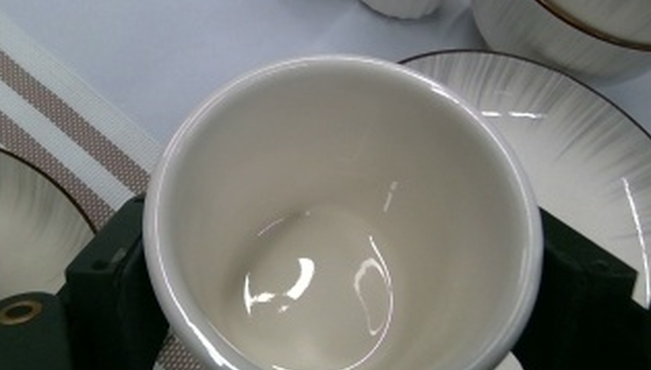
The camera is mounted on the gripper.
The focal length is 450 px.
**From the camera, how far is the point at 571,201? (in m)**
It's about 0.231 m away.

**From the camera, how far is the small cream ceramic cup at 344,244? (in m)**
It's about 0.117 m away.

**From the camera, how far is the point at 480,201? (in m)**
It's about 0.088 m away.

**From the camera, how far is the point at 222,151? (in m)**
It's about 0.086 m away.

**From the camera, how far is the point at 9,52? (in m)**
It's about 0.211 m away.

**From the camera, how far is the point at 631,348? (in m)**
It's about 0.072 m away.

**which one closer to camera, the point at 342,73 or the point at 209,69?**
The point at 342,73 is closer to the camera.

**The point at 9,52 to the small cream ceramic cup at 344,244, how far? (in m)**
About 0.206 m.

